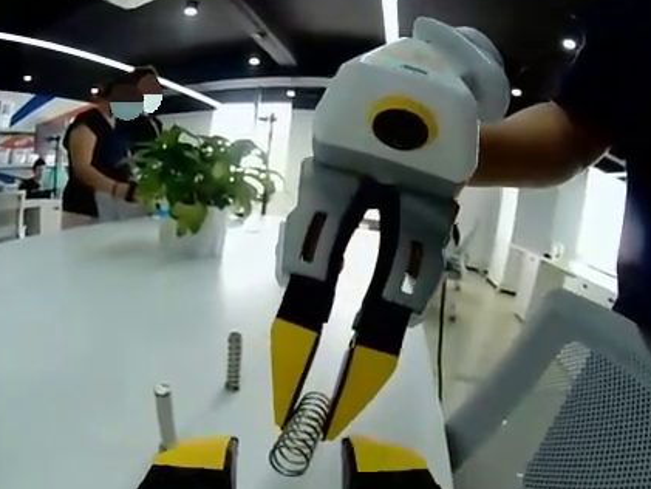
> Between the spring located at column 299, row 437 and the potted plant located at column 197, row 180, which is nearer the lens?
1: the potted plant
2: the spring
2
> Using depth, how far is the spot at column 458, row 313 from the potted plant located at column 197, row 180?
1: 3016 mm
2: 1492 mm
1
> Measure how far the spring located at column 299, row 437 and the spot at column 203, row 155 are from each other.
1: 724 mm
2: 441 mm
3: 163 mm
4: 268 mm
1
